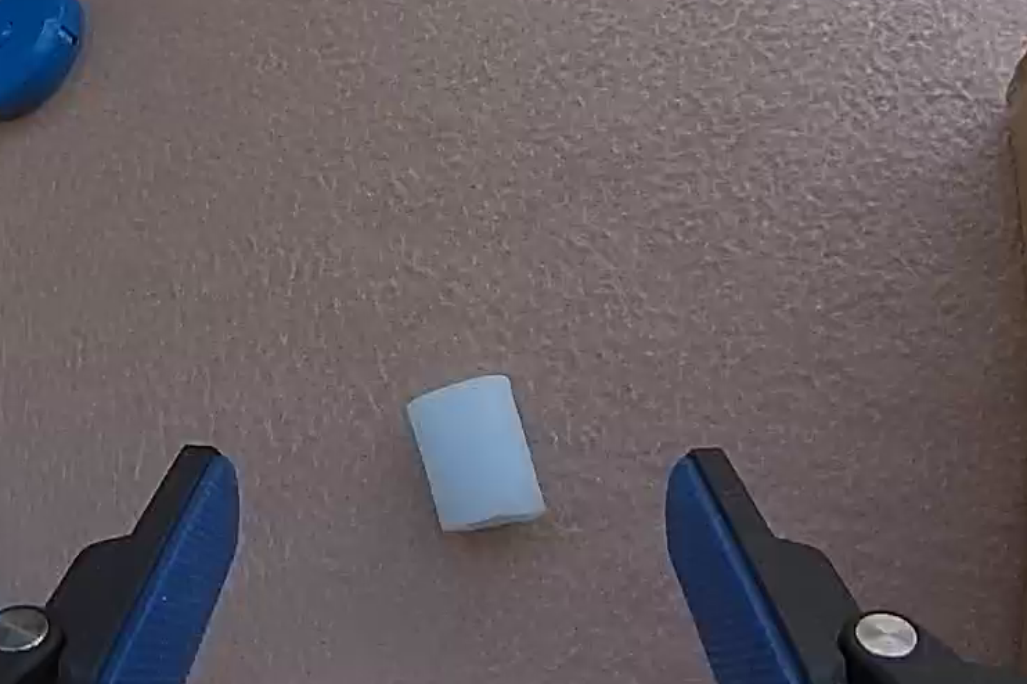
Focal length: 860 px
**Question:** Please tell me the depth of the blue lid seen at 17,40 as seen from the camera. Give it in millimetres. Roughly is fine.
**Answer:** 238 millimeters.

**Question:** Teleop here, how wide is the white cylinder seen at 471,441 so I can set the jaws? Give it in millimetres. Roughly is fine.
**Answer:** 21 millimeters.

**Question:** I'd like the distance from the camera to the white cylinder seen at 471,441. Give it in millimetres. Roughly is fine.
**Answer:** 165 millimeters.

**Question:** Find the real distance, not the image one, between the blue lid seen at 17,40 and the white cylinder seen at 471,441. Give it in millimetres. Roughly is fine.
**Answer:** 187 millimeters.

